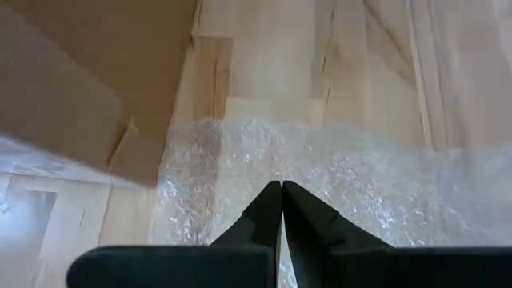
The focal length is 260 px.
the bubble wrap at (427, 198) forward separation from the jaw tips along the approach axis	0.10 m
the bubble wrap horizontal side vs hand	right
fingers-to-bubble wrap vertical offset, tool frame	0.06 m down
